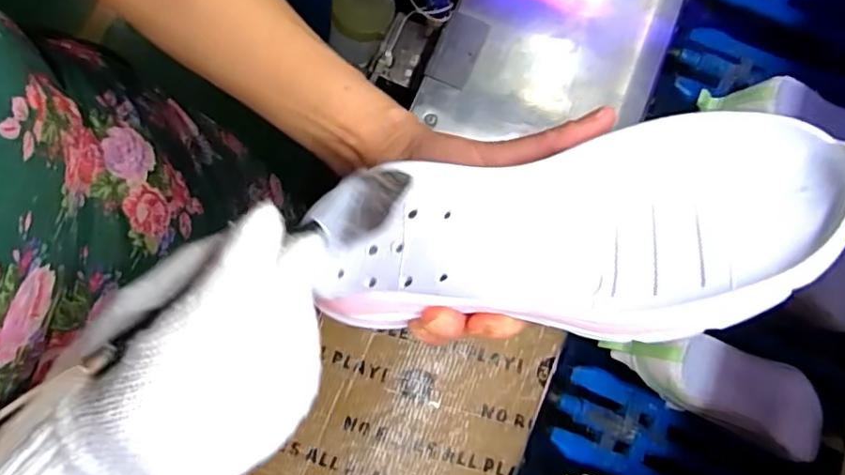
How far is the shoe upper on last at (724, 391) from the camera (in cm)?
53.9
